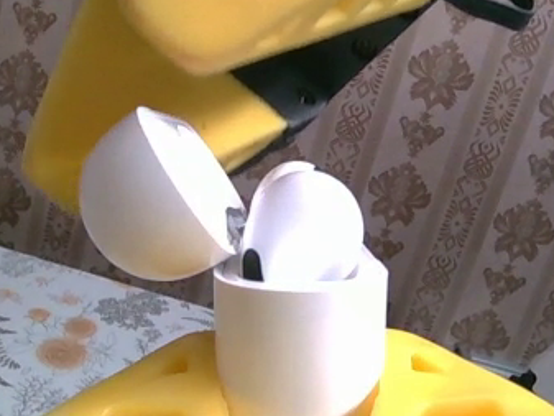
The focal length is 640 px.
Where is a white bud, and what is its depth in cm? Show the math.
Position in the image: (300, 222)
Edges: (247, 222), (362, 222)
Size in the image = 362 - 247 = 115 px
Actual size: about 1.4 cm
Distance from the camera = focal length * actual size / size in the image = 640 * 1.4 / 115 = 7.8 cm
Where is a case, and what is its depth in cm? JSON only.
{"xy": [296, 375], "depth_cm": 6.8}
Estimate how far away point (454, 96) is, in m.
0.662
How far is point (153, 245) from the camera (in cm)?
7.2
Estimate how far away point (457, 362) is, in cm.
7.9
